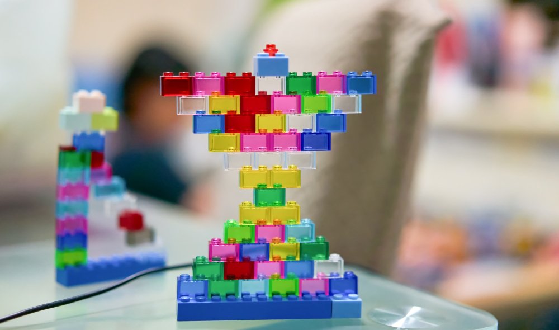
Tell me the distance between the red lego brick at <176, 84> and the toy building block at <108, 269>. 13.6 cm.
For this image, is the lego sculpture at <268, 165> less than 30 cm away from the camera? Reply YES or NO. NO.
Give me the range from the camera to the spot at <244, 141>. 45.4 cm.
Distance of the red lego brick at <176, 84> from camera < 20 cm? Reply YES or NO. NO.
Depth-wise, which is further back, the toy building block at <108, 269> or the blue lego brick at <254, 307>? The toy building block.
